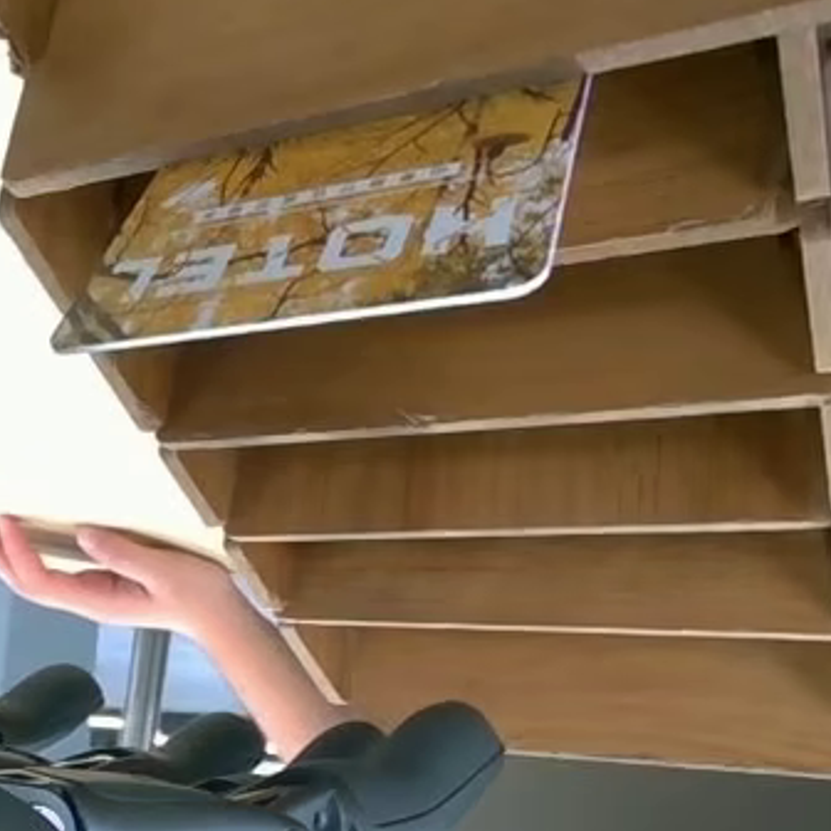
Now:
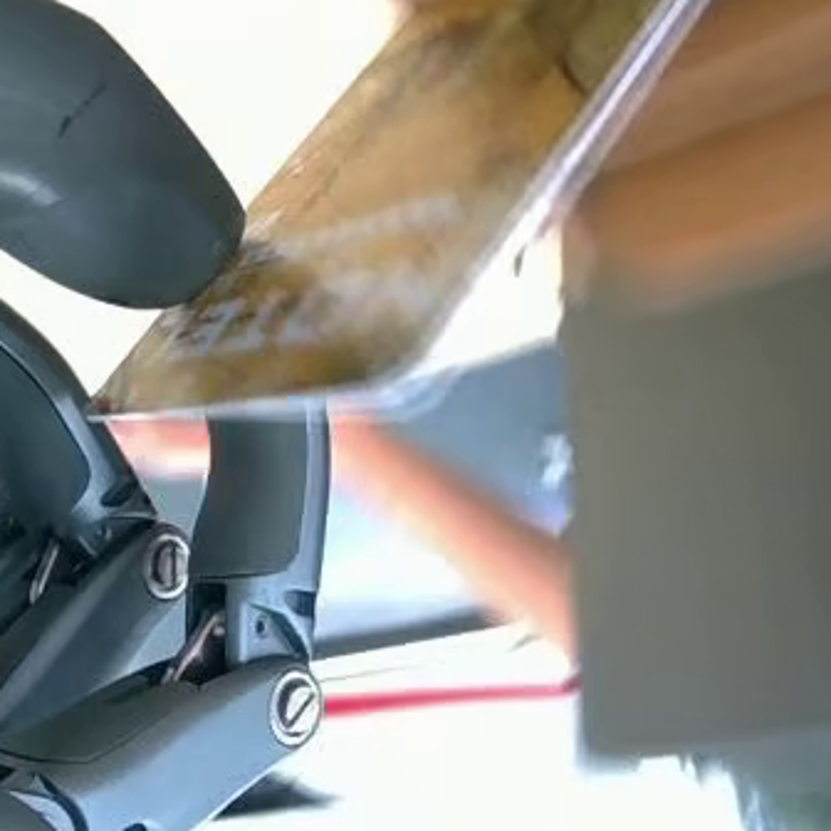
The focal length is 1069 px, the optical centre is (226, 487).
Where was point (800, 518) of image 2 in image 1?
out of view
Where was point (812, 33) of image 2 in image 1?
[528, 624]
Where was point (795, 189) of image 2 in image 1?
[511, 717]
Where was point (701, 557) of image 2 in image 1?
out of view
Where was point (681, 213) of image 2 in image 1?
[418, 698]
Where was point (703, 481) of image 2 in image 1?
out of view
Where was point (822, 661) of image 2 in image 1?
out of view
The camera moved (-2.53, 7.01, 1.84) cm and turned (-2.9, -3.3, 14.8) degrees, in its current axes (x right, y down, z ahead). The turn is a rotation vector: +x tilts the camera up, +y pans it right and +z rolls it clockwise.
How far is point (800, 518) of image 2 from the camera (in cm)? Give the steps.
Same point in image 1: out of view, so can't triangulate
Estimated depth ≈ 24.8 cm
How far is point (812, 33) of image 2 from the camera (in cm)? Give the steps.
Same point in image 1: (528, 624)
Lens distortion: small
Without the rotation = (528, 624) rotated by (2.9, 3.3, -14.8) degrees = (612, 481)
Shift in y = 481 − 33 = 448 px
Pixels from centre = 481 − 487 = -6 px
Depth = (focal length × move down − pixels from centre × move ahead) ÷ shift = (1069 × 7.01 − (-6) × 1.84) ÷ 448 = (7493.69 − (-11.04)) ÷ 448 = 7504.73 ÷ 448 = 16.8 cm
